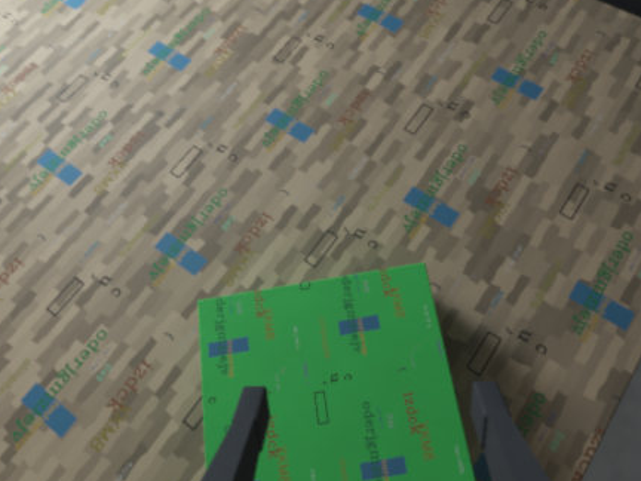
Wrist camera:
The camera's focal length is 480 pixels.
Work out how far the box located at (342, 419) is from the camera's viewpoint. [centimetres] No need to be exact.
=> Estimated at 31 cm.
Work out how far the point at (155, 123) is from the camera's viewpoint. [centimetres] No need to be exact.
=> Estimated at 49 cm.
Work out how far the point at (580, 180) is from the camera's viewpoint. [centimetres] No need to be exact.
=> Estimated at 42 cm.
Work out how far the point at (147, 325) is from the camera's viewpoint. [centimetres] No need to be exact.
=> Estimated at 41 cm.
Work out how far the point at (601, 77) is from the camera's viewpoint. [centimetres] No need to be exact.
=> Estimated at 46 cm.
Work out how far the point at (187, 201) is from the camera's viewpoint. [centimetres] No need to be exact.
=> Estimated at 45 cm.
Along the viewing direction, how far away is the point at (120, 284)? [centimetres] No need to be exact.
=> It's 43 cm away.
